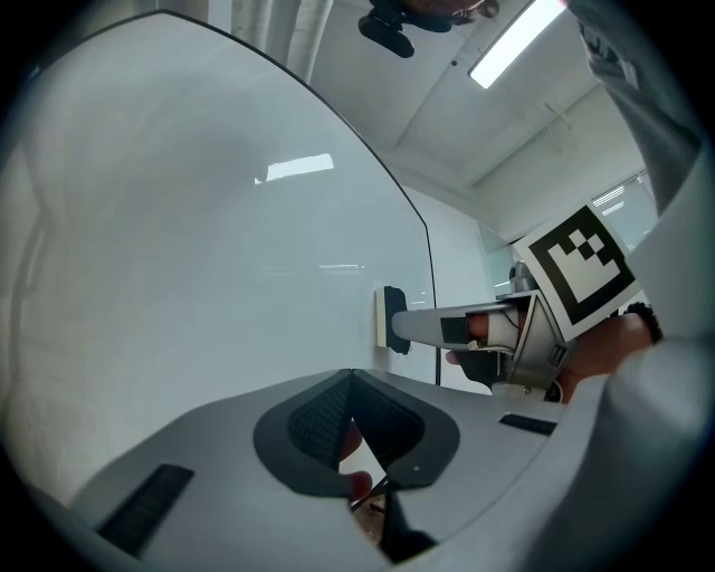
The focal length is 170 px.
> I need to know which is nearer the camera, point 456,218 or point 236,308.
point 236,308
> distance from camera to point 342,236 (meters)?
about 0.276 m
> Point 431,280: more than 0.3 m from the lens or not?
yes
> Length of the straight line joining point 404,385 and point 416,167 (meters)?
about 2.684 m
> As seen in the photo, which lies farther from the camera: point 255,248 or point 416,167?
point 416,167
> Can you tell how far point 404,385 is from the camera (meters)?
about 0.082 m
